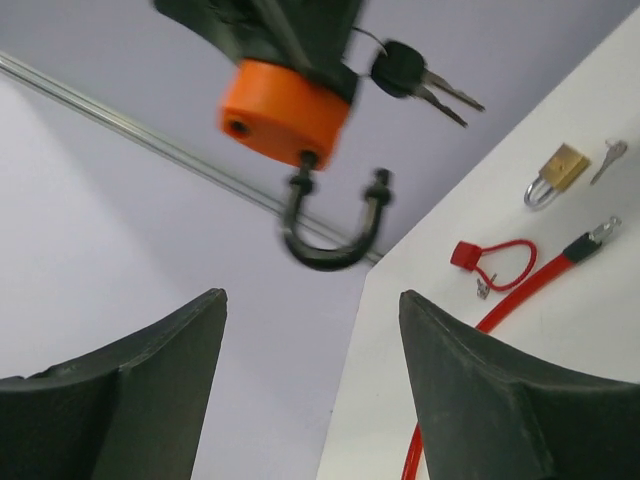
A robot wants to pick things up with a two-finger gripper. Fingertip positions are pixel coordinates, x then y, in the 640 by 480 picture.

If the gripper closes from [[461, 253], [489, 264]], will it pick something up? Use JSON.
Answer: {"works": true}

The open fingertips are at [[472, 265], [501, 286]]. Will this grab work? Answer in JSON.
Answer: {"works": false, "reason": "finger_hits_object"}

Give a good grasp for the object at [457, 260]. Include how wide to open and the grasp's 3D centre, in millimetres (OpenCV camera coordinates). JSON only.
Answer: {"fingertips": [[465, 278], [484, 240]], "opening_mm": 54, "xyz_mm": [192, 18, 488]}

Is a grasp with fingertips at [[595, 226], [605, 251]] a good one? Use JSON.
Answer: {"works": false, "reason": "off_balance"}

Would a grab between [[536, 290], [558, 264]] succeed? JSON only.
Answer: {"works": false, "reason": "too_narrow"}

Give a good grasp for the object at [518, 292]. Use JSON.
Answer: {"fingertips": [[532, 268], [546, 300]]}

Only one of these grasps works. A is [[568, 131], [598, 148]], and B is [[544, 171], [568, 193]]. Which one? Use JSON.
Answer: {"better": "B", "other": "misses"}

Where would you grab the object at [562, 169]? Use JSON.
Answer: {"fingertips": [[530, 214], [576, 142]]}

